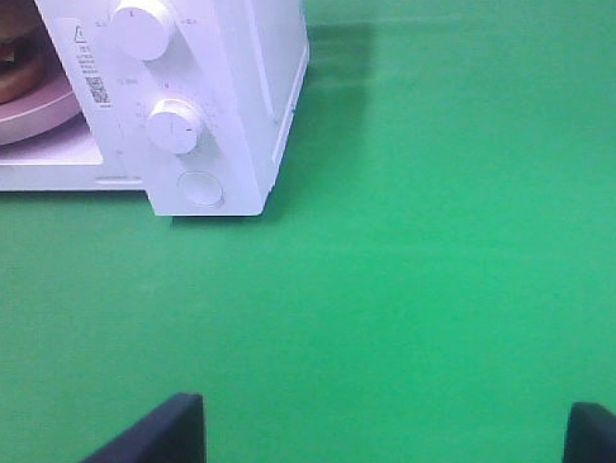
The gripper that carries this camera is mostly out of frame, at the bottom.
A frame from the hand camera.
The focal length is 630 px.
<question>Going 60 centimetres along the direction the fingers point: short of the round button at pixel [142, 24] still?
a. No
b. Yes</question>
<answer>a</answer>
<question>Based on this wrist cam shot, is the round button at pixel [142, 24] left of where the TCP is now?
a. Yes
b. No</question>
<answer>a</answer>
